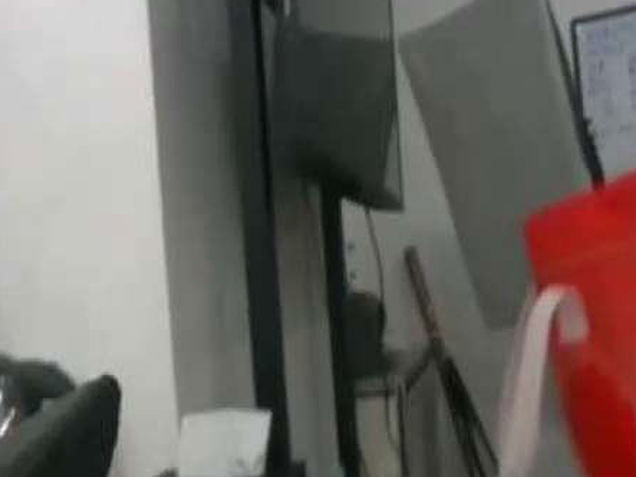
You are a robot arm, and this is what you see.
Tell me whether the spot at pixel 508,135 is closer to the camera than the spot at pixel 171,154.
No
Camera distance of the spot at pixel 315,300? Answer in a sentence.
It's roughly 155 cm from the lens.
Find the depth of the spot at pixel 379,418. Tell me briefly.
201 cm, roughly.
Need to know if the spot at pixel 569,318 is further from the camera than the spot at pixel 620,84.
No
